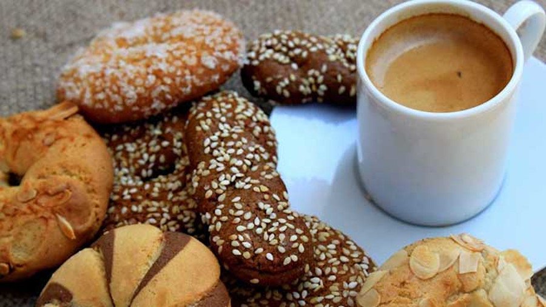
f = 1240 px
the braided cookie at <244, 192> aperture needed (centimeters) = 3.2
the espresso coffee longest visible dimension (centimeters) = 5.4
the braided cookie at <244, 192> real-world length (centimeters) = 7.2
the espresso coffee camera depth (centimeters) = 46.1
